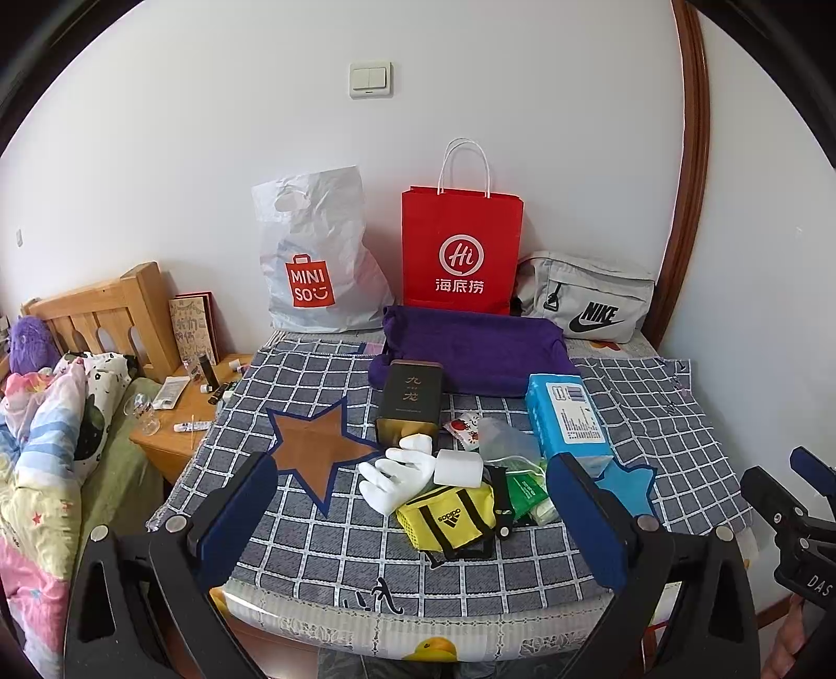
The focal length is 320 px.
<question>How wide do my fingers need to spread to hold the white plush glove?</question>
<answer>9.2 cm</answer>
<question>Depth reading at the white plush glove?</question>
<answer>Estimated at 35.5 cm.</answer>
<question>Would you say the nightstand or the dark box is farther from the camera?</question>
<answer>The nightstand lies farther out.</answer>
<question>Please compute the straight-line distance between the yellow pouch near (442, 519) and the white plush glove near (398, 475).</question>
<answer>Somewhere around 7.3 cm.</answer>
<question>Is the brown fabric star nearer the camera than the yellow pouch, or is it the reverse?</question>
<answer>Closer: the yellow pouch</answer>
